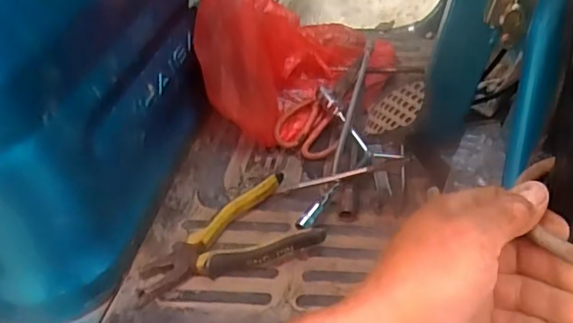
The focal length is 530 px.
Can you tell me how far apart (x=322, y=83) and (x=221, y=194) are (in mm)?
229

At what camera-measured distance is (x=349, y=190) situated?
23.42 inches

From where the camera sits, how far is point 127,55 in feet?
1.924

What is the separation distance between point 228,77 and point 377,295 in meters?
0.469

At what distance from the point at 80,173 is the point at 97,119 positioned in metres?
0.057

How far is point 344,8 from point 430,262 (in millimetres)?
1303

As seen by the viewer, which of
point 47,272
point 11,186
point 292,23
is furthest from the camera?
point 292,23

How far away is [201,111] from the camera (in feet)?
2.480

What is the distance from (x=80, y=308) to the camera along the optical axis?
1.784 feet

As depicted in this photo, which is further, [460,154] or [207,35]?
[207,35]

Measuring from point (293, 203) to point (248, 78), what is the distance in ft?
0.543

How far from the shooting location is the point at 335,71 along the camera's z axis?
2.512ft

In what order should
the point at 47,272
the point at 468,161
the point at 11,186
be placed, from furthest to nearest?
the point at 468,161
the point at 47,272
the point at 11,186

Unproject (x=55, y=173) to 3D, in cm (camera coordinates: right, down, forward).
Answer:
(-20.1, 1.2, 48.1)

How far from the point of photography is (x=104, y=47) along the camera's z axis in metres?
0.543

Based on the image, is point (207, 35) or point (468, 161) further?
point (207, 35)

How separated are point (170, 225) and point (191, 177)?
0.081 metres

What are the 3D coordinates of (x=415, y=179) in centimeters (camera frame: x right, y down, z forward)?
(15.4, 2.1, 61.3)

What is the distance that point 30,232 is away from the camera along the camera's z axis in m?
0.494

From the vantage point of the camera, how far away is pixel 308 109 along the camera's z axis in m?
0.724

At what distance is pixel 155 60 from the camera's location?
640 millimetres

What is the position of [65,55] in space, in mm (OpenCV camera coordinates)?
(-190, -90, 480)

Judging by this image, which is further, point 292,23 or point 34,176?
point 292,23
